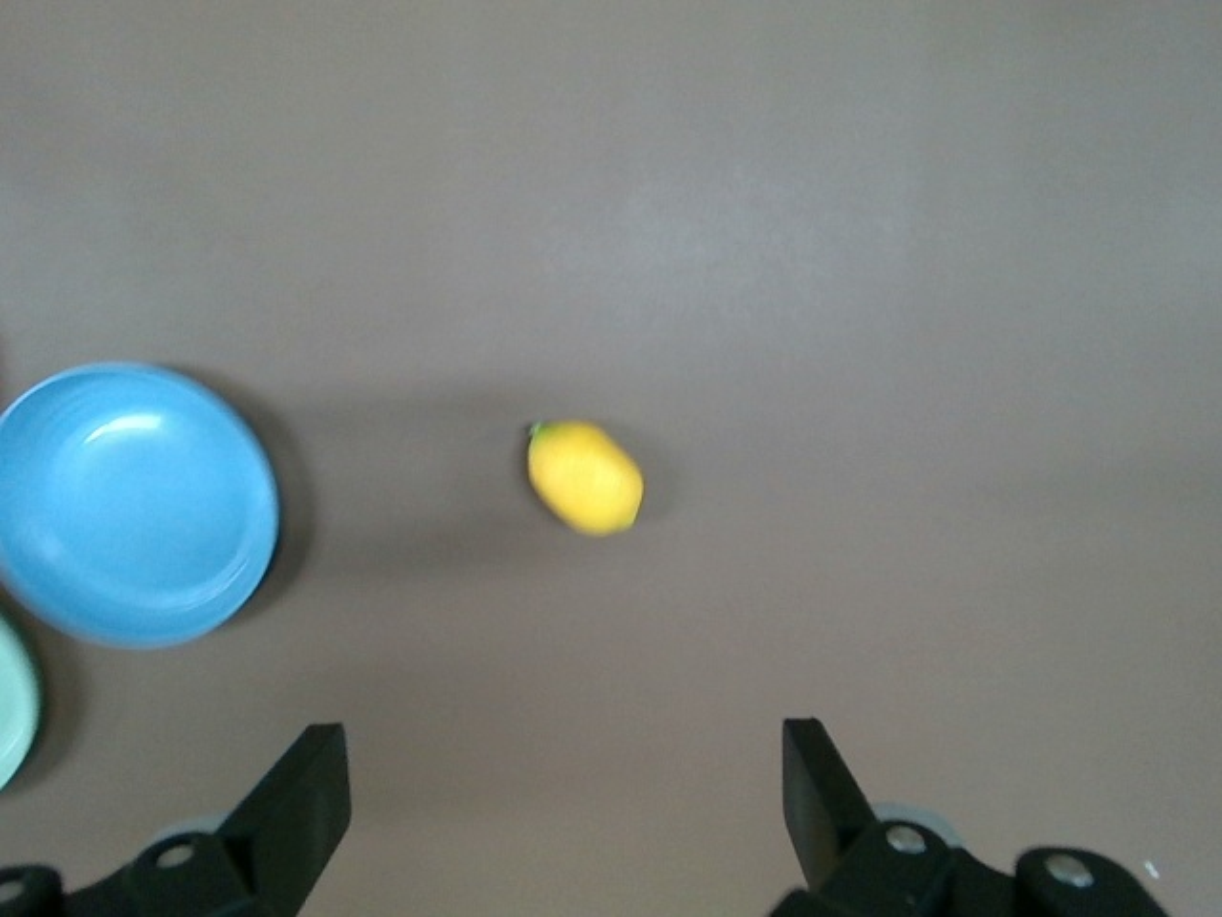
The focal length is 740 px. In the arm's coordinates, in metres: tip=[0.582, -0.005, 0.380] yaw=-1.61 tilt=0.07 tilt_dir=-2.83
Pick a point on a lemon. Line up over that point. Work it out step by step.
Lemon: pixel (585, 476)
Going straight down, the gripper lands at: (582, 462)
Gap right in the image ≈ 0.001 m
Gap up in the image ≈ -0.009 m
Image right, in the arm's axes = (cos(yaw), sin(yaw)) = (cos(-1.61), sin(-1.61)) = (-0.039, -0.999)
Image up, in the arm's axes = (-sin(yaw), cos(yaw)) = (0.999, -0.039)
Move = gap right · image right + gap up · image up = 0.001 · (-0.039, -0.999) + (-0.009) · (0.999, -0.039) = (-0.009, -0.001) m
Target = tip + move = (0.582, -0.005) + (-0.009, -0.001) = (0.573, -0.006) m
Distance to move = √((-0.009)² + (-0.001)²) = 0.009 m
Lined up to begin with (within 0.02 m)? 0.009 < 0.02, so yes
